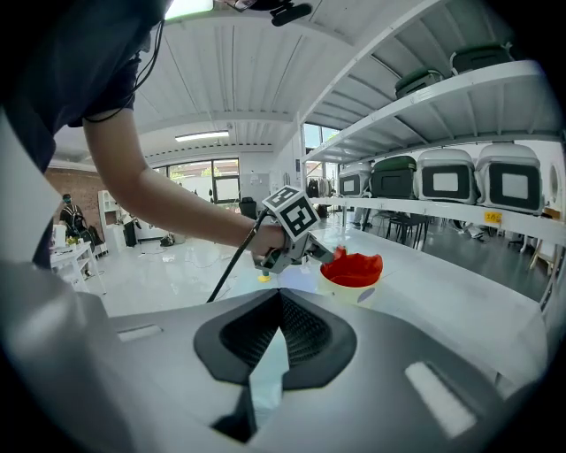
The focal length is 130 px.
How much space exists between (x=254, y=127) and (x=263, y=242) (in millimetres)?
3760

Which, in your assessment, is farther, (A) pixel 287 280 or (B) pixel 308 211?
(A) pixel 287 280

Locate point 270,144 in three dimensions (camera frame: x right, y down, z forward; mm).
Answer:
(-445, -2711, 4155)

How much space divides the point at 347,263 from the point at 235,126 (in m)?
3.725

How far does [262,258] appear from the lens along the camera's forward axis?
0.263 meters

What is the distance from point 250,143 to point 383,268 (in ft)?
15.391

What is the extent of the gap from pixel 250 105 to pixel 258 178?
212.3 cm

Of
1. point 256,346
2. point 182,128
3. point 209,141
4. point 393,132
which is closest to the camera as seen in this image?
point 256,346

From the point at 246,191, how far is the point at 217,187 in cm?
109.2

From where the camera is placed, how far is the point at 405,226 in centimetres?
142.1

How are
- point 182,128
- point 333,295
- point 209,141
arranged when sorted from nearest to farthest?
1. point 333,295
2. point 182,128
3. point 209,141

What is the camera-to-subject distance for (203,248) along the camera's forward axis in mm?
2964

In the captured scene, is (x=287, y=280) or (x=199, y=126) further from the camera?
(x=199, y=126)

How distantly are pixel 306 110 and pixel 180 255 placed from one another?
391.0 centimetres

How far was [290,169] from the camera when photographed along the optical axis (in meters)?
4.410

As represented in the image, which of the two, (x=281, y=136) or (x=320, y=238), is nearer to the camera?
(x=320, y=238)

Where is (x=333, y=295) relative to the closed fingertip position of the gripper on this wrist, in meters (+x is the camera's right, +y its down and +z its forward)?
(0.134, 0.125, 0.193)

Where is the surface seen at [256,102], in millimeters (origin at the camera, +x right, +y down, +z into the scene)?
(-512, -2297, 1970)

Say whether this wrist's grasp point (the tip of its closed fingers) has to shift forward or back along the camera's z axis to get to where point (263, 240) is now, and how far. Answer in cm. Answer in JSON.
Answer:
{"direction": "forward", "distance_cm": 14.0}

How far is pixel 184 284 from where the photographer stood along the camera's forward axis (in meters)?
1.560

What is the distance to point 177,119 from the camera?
1813mm

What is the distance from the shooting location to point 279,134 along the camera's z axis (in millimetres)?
3323

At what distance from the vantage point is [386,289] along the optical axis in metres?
0.472

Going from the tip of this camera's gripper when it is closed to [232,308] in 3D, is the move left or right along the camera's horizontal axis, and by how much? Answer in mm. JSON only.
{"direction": "left", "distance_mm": 24}

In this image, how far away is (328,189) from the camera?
14.654ft

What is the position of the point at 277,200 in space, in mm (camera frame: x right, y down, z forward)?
(-11, -42, 235)

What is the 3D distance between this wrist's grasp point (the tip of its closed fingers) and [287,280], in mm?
557
